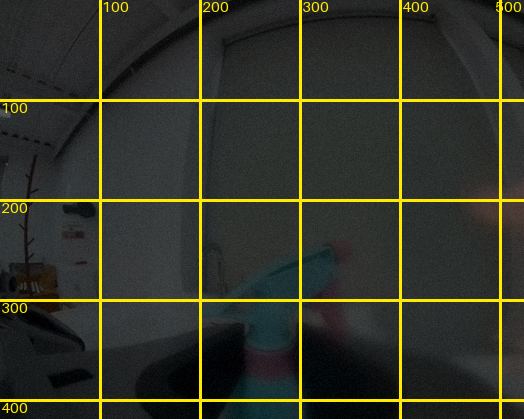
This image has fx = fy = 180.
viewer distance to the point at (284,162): 837 mm
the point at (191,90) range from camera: 964 mm
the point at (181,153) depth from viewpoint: 871 mm
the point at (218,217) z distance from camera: 921 mm
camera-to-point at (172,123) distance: 957 mm
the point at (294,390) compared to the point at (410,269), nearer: the point at (294,390)
